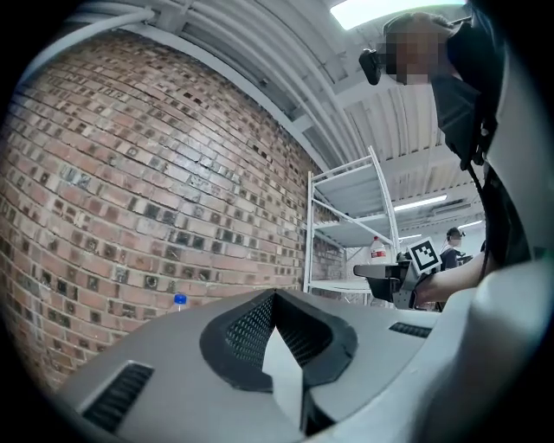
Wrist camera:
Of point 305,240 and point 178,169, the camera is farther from point 305,240.
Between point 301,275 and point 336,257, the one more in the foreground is point 301,275.
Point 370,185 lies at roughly 41 in from the camera.
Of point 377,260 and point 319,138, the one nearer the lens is point 377,260.
